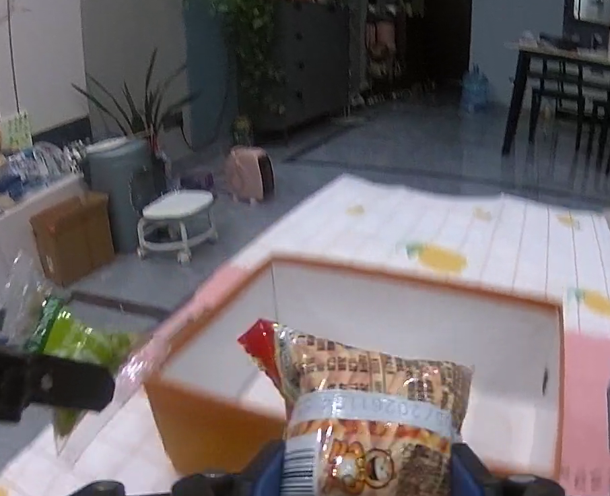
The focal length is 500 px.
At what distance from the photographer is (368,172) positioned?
2667 mm

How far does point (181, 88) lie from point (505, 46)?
3.305 m

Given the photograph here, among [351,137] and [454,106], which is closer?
[351,137]

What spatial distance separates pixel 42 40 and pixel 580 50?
10.361 ft

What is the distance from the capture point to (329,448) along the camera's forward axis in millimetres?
123

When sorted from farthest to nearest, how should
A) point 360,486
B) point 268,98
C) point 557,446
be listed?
point 268,98
point 557,446
point 360,486

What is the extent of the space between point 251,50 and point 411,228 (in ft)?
8.052

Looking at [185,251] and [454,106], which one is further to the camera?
[454,106]

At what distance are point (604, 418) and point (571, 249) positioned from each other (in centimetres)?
42.9

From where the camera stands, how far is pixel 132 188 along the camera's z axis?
175.5 centimetres

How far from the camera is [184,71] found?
2.664 meters

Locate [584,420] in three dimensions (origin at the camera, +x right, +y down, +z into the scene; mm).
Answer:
(270, 162, 415)

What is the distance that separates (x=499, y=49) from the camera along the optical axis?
4438 millimetres

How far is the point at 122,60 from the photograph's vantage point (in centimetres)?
219.9

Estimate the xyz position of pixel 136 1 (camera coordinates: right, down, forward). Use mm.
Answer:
(-849, -1235, 2184)

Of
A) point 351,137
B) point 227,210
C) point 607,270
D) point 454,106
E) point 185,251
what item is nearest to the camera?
point 607,270

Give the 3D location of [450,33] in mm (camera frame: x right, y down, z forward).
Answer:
(1556, -2506, 5245)

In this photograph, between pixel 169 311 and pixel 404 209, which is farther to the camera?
pixel 169 311

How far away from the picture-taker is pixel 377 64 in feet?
16.697

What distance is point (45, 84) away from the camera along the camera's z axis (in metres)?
1.830

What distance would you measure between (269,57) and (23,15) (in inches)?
63.68

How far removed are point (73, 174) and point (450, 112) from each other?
11.372 feet

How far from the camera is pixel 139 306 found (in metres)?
1.470
